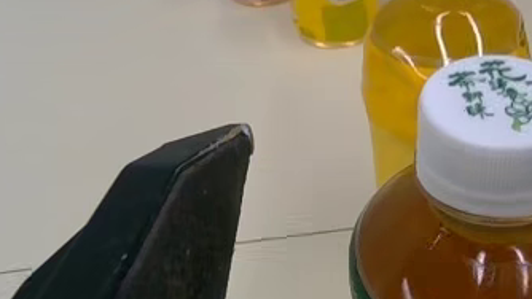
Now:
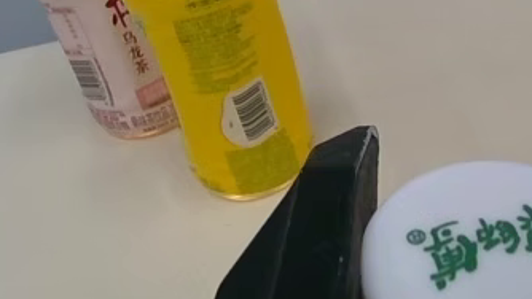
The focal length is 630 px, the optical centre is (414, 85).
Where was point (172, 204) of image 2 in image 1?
[277, 45]
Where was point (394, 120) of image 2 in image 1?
hidden
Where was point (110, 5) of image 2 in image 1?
out of view
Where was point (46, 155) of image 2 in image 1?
[190, 9]
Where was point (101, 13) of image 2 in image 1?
out of view
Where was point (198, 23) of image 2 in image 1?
out of view
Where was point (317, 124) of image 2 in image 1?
hidden
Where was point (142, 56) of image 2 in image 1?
out of view
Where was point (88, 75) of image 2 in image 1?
out of view
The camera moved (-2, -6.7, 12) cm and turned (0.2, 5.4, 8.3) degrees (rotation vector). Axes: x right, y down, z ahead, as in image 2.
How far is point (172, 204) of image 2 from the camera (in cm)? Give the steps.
In image 1: (277, 45)
Lens distortion: small
Corrected for the turn = (277, 45) rotated by (-0.2, -5.4, -8.3) degrees = (209, 71)
Shift in y = 71 - 204 = -133 px
Pixels from centre = 71 - 85 = -14 px
Depth = (focal length * move down - pixels from centre * move ahead) / shift = (630 * (-6.7) - (-14) * 12) / (-133) = (-4221 - (-168)) / (-133) = -4053 / (-133) = 30.5 cm
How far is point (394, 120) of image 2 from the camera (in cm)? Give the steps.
In image 1: hidden, so can't triangulate
Estimated depth ~ 33.8 cm
